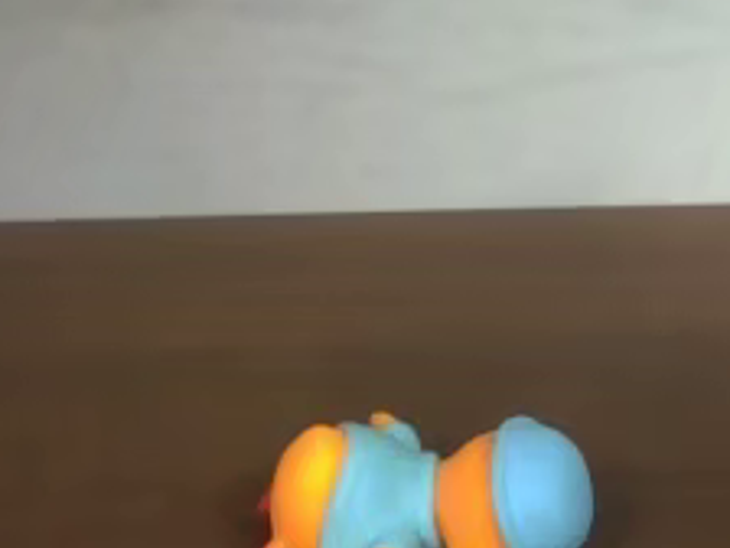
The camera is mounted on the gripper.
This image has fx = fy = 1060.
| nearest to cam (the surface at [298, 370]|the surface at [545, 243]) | surface at [298, 370] |
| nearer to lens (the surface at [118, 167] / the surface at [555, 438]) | surface at [555, 438] |
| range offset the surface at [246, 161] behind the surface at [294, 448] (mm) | 281 |
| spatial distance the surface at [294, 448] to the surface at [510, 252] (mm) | 254 |
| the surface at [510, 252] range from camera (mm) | 576 |
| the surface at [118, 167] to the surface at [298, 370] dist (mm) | 216 |
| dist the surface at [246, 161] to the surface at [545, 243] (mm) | 178 |
